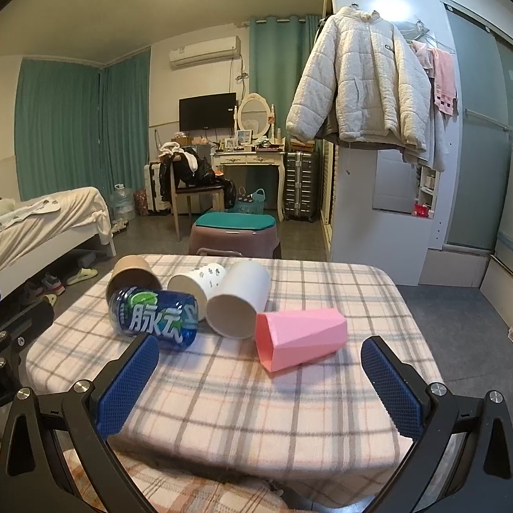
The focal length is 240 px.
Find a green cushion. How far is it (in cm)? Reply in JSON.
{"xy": [212, 219], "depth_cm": 92.8}
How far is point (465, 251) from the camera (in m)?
1.178
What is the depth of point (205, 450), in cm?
16.8
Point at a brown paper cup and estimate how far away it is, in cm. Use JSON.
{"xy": [133, 271], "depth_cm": 30.9}
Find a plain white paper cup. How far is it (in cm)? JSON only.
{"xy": [233, 309], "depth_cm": 28.7}
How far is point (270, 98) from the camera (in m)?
2.249
